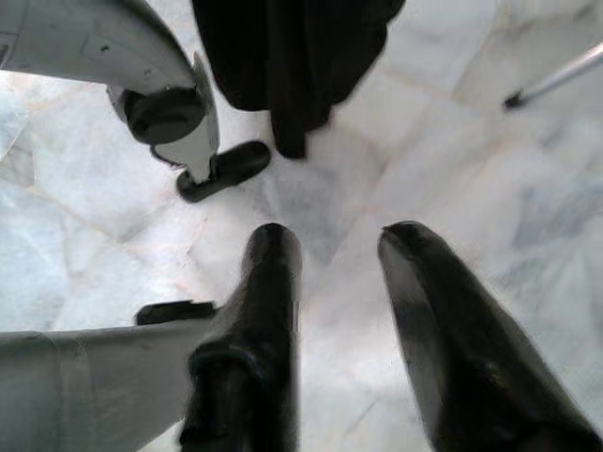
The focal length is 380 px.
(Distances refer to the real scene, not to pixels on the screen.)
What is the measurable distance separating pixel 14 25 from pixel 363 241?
57.9 centimetres

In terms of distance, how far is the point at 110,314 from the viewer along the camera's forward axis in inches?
28.11

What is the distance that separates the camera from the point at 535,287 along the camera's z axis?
0.677 m

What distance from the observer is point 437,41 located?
2.490ft

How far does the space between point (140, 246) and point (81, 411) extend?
0.575 metres

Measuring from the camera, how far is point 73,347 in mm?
198

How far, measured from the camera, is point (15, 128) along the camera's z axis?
78.4 centimetres

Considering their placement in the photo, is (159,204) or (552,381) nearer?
(552,381)

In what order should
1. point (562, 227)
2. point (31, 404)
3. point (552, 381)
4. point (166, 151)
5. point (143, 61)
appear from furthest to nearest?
1. point (562, 227)
2. point (166, 151)
3. point (143, 61)
4. point (31, 404)
5. point (552, 381)

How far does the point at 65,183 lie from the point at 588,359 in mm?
1033

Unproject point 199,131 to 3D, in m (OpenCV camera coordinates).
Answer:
(-0.120, -0.105, 0.434)

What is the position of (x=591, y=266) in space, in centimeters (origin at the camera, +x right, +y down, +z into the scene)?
(51.7, 8.1, 67.4)

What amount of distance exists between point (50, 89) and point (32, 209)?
26.0 centimetres

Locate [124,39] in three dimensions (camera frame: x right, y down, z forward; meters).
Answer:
(-0.132, -0.136, 0.277)

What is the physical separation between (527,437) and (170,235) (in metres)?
0.727

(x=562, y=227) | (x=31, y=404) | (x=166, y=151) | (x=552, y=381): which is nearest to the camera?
(x=552, y=381)

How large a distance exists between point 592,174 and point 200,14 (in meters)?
0.752

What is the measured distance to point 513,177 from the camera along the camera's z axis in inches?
27.74

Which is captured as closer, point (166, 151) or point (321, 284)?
point (166, 151)

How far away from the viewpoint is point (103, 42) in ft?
0.870

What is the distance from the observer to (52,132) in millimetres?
777

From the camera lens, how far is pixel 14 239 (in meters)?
0.747

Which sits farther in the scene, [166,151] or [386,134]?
[386,134]
